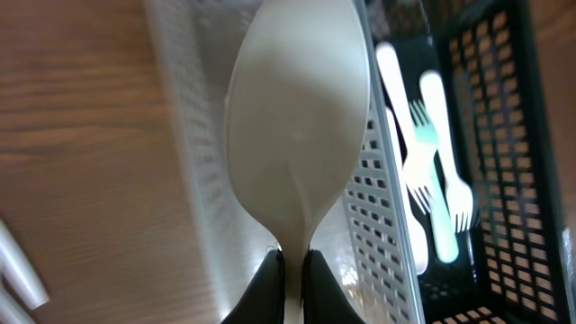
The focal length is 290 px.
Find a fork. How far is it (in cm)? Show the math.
Pixel: (425, 130)
Edges: (416, 100), (445, 262)
Size in pixels = √((445 − 416)² + (262 − 100)²) = 165 px
Actual size ≈ 16.1 cm
Distance from the camera = focal length × actual size / size in pixels = 290 × 16.1 / 165 = 28.3 cm
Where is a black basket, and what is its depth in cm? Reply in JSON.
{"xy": [505, 284], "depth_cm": 26.8}
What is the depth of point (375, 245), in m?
0.226
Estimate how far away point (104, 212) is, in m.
0.245
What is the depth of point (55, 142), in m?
0.238
